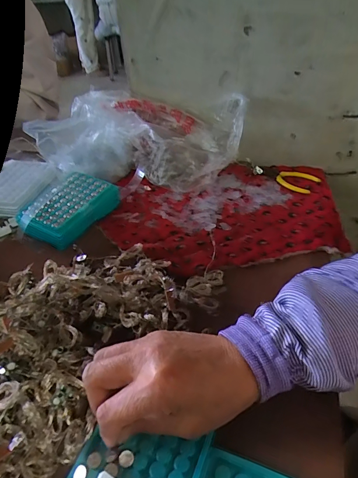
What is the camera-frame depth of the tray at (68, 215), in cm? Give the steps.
Edge pixels: (32, 237), (103, 180)
Real size across the view ≈ 14.1 cm
Size in the image = √((103 − 32)² + (237 − 180)²) = 91 px
Focal length ≈ 340 px
Distance = focal length × real size / size in the image = 340 × 14.1 / 91 = 52.7 cm
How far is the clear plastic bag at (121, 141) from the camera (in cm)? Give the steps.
Edge pixels: (22, 128), (241, 134)
Real size across the view ≈ 37.6 cm
Size in the image = √((241 − 22)² + (134 − 128)²) = 219 px
Distance = focal length × real size / size in the image = 340 × 37.6 / 219 = 58.4 cm
